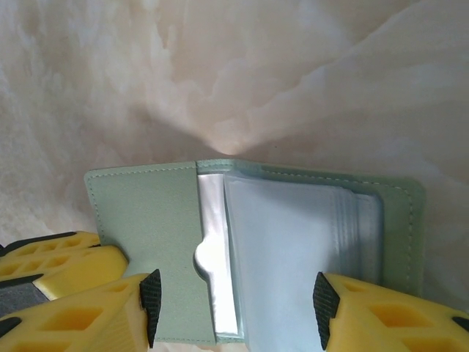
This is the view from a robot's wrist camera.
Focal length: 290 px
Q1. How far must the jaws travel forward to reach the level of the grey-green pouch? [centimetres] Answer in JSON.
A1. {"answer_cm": 5.8}

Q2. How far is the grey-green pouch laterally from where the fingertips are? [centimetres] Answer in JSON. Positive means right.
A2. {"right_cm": -4.5}

